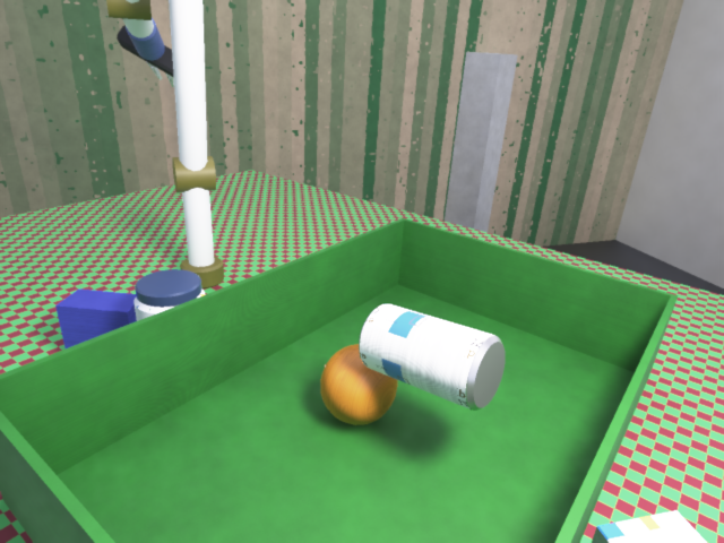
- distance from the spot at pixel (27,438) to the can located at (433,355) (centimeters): 35.0
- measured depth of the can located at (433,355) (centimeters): 41.6
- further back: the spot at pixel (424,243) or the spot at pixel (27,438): spot at pixel (424,243)
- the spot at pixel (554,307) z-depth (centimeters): 69.0
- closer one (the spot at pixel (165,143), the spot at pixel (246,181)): spot at pixel (246,181)
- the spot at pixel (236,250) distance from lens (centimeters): 95.8
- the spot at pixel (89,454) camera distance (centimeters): 46.9
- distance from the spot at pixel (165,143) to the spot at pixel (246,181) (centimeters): 142.3
